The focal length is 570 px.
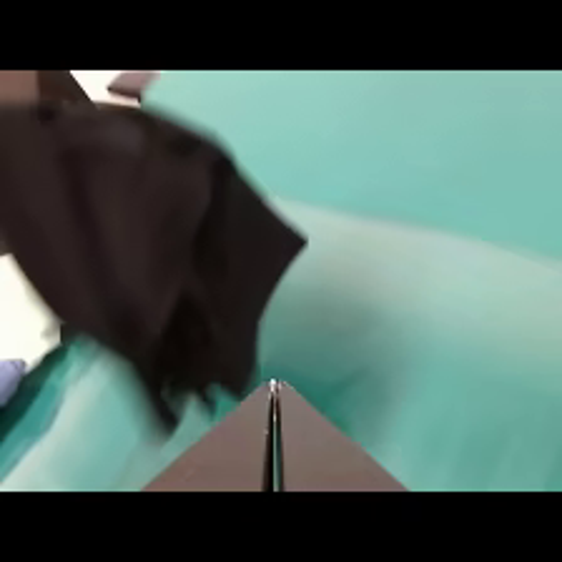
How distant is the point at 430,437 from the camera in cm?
54.6

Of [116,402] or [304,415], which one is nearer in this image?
[304,415]

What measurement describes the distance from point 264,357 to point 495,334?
243 mm

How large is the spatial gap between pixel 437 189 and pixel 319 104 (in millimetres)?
251

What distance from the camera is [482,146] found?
27.17 inches

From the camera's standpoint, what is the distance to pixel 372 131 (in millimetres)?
773

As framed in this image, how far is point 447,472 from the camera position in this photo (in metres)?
0.525

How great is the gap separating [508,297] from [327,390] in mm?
207

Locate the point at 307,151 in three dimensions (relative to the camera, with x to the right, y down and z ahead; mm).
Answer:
(88, -224, 802)

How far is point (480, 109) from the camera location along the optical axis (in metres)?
0.720

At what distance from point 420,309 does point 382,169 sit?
21.5 cm

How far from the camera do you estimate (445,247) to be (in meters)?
0.643

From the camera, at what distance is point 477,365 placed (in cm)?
56.4

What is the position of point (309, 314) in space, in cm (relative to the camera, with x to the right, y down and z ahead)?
(7.6, 0.3, 66.5)

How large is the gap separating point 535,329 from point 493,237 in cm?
11.8

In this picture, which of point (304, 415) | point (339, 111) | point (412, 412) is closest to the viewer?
point (304, 415)

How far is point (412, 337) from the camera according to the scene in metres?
0.602

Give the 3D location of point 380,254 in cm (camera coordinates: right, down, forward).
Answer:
(15.9, -6.7, 67.2)

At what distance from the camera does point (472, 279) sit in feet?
2.005

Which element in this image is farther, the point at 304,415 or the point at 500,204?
the point at 500,204

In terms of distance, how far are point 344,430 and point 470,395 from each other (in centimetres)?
12.5

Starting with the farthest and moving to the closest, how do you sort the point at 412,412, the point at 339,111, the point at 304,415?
the point at 339,111, the point at 412,412, the point at 304,415
